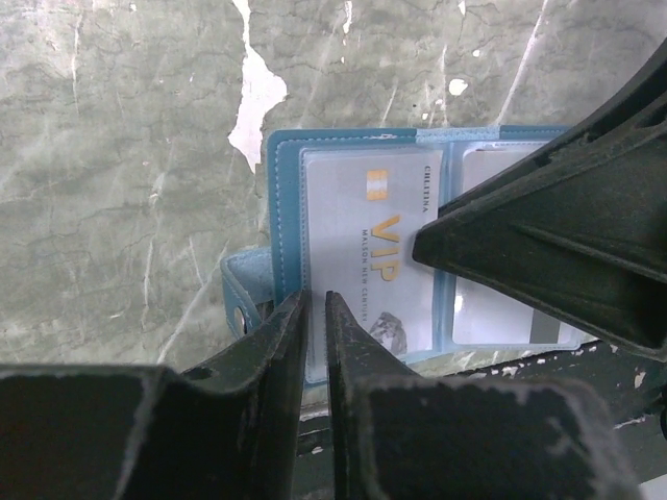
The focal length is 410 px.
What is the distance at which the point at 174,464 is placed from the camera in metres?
0.037

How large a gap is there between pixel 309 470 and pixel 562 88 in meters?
0.208

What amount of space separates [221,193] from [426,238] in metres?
0.074

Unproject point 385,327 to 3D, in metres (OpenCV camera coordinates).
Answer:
(0.021, 0.030, 0.165)

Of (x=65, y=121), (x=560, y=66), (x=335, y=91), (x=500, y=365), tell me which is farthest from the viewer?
(x=500, y=365)

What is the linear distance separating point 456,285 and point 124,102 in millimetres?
138

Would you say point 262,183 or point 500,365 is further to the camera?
point 500,365

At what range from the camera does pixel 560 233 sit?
124 millimetres

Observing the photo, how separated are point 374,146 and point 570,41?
109mm

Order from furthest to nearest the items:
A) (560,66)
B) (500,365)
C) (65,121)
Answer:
1. (500,365)
2. (560,66)
3. (65,121)

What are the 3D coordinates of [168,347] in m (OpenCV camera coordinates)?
(-0.060, 0.035, 0.149)

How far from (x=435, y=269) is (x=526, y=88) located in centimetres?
9.0

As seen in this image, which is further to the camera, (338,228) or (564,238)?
(338,228)

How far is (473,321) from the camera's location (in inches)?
6.90

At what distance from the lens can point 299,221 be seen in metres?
0.145

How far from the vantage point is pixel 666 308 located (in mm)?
117

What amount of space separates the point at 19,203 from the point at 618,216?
177mm

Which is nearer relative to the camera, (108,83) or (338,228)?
(108,83)

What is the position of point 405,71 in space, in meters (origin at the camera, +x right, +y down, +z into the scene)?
(0.028, -0.069, 0.155)

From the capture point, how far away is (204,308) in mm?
151

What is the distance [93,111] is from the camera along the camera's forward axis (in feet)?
0.404

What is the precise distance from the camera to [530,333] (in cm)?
18.3

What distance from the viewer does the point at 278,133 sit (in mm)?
140
